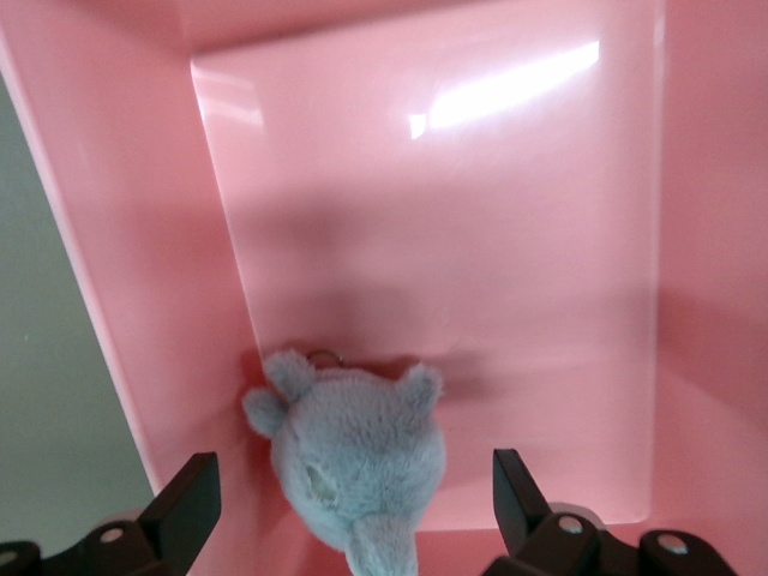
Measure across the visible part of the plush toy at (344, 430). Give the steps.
Physical size ≈ 8.4 cm
Endpoints: (333, 546), (350, 368)
Size in the image = √((350 − 333)² + (546 − 368)²) = 179 px
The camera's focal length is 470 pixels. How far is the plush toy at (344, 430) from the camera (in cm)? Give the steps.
Depth = focal length × physical size ÷ size in the image = 470 × 8.4 ÷ 179 = 22.1 cm
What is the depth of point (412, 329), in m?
0.255
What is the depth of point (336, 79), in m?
0.220
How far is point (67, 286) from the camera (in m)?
0.270
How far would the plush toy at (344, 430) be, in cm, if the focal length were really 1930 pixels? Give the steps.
Depth = focal length × physical size ÷ size in the image = 1930 × 8.4 ÷ 179 = 90.6 cm
